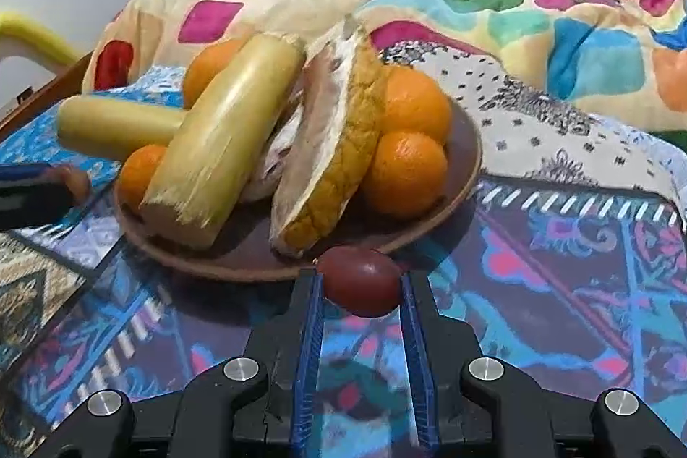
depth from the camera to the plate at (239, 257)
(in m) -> Its depth is about 0.178 m.
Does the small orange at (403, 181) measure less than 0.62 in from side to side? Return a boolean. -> False
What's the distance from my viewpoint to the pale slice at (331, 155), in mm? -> 161 mm.
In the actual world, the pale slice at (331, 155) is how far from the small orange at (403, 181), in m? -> 0.031 m or so.
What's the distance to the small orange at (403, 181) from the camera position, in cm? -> 17.3 cm, roughly.
